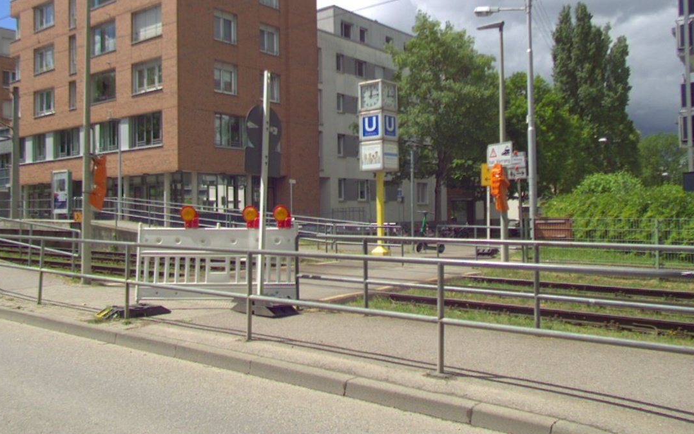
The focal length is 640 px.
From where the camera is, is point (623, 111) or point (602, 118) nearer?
point (602, 118)

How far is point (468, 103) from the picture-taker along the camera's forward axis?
35985 millimetres

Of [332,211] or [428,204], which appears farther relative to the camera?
[428,204]

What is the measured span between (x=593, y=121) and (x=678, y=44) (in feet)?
175

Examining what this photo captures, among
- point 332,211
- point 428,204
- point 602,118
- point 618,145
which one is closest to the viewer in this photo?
point 332,211

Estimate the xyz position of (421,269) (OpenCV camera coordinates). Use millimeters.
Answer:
(1578, 1098, 14090)

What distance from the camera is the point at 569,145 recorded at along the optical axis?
53511mm

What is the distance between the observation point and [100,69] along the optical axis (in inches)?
1421

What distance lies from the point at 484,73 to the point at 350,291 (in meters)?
33.4

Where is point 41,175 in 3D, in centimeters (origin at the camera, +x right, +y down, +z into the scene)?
(-1975, -263, 4023)

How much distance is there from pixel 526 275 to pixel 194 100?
78.3 ft

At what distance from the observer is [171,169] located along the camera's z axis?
32.2m

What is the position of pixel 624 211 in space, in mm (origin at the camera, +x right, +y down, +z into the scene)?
(6798, -144, 16389)

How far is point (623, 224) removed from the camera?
1641cm

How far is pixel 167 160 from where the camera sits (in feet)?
106

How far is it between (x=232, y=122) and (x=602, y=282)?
2776cm

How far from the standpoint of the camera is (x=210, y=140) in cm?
3361

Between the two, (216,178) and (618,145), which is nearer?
(216,178)

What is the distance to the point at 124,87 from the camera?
34.7 m

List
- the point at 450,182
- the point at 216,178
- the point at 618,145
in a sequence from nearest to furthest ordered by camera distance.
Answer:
the point at 216,178
the point at 450,182
the point at 618,145

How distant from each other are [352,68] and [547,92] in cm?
1737

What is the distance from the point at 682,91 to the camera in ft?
65.5

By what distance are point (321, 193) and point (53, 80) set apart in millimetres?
18633
